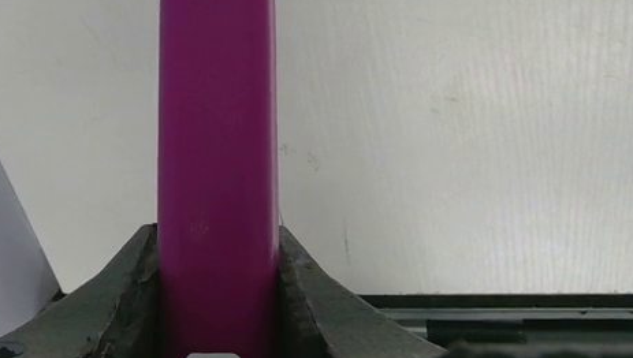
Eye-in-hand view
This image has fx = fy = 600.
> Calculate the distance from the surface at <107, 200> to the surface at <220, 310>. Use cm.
35.5 cm
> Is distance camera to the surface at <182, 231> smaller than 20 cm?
Yes
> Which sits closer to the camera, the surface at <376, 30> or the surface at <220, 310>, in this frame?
The surface at <220, 310>
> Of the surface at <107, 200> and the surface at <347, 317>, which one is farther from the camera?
The surface at <107, 200>
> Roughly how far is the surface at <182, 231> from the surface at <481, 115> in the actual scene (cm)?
27.5 cm
